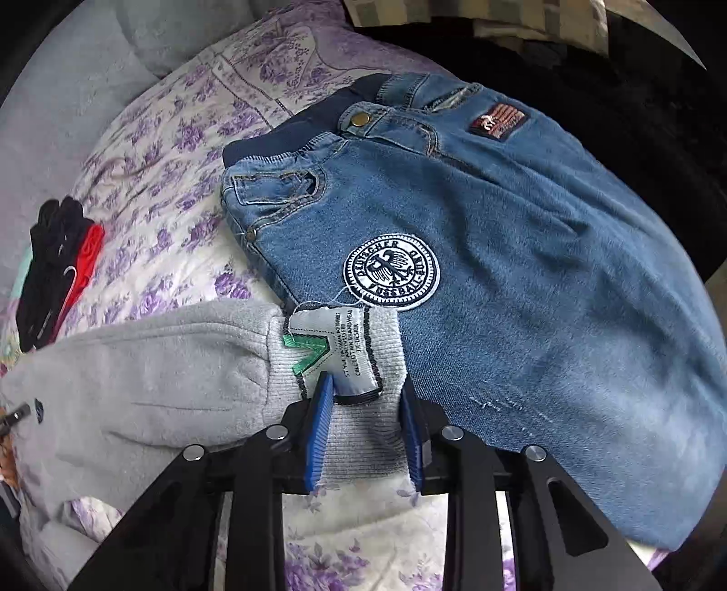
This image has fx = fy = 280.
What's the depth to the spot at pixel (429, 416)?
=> 85 millimeters.
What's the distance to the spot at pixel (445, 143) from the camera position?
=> 172 millimeters.
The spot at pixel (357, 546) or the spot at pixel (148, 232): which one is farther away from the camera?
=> The spot at pixel (148, 232).
